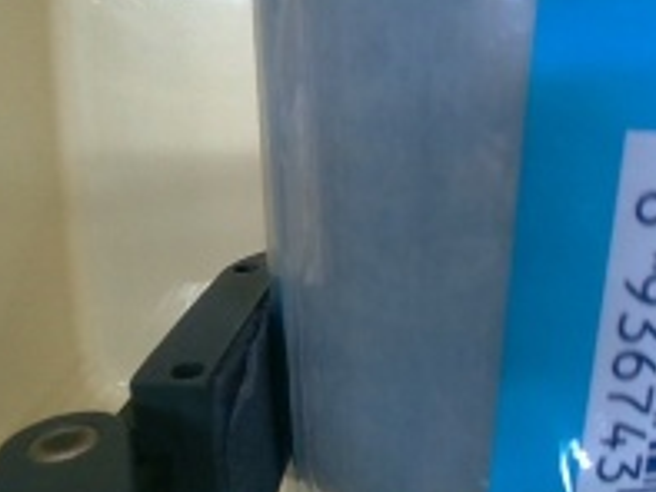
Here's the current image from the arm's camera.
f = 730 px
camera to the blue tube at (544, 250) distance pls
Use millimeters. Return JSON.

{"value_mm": 59}

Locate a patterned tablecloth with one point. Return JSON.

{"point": null}

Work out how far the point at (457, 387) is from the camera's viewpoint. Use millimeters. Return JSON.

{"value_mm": 64}

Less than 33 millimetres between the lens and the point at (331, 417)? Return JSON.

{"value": false}

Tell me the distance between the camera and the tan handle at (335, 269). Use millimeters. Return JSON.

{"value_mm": null}

